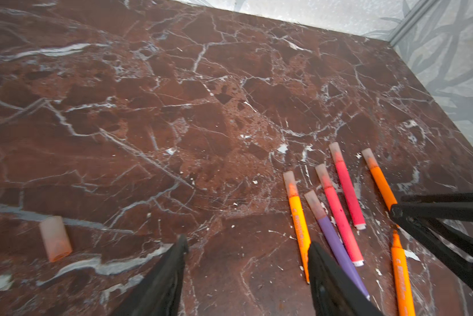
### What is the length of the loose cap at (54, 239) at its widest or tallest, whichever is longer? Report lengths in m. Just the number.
0.039

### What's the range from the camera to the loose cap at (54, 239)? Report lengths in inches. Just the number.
7.1

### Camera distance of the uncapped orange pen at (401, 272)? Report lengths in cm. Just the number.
26.1

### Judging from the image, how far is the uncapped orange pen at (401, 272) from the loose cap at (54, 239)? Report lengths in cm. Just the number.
40.5

